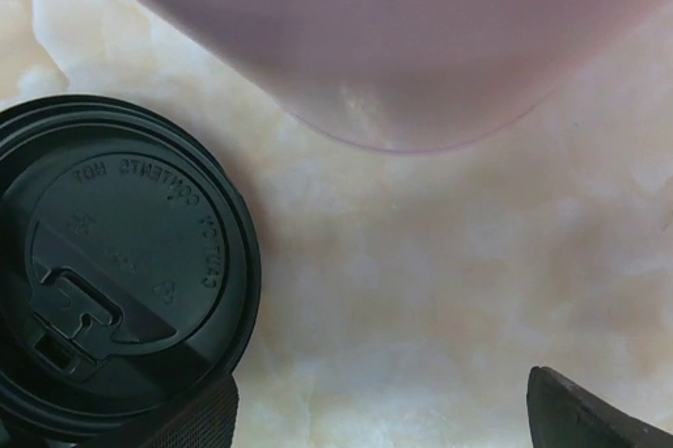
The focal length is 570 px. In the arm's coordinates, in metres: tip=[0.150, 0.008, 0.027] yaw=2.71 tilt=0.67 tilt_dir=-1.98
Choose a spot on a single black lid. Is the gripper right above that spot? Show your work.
Single black lid: at (85, 263)
Spot straight below the gripper: (382, 349)
Offset right in the image ~ -0.085 m
Offset up in the image ~ 0.026 m
Image right, in the arm's axes = (cos(yaw), sin(yaw)) = (cos(2.71), sin(2.71)) = (-0.908, 0.418)
Image up, in the arm's axes = (-sin(yaw), cos(yaw)) = (-0.418, -0.908)
Move = offset right * image right + offset up * image up = -0.085 * (-0.908, 0.418) + 0.026 * (-0.418, -0.908) = (0.066, -0.059) m
Target = tip + move = (0.150, 0.008) + (0.066, -0.059) = (0.216, -0.051) m
Distance to move = sqrt(0.066**2 + (-0.059)**2) = 0.089 m
Lined up (within 0.02 m)? 0.089 >= 0.02, so no
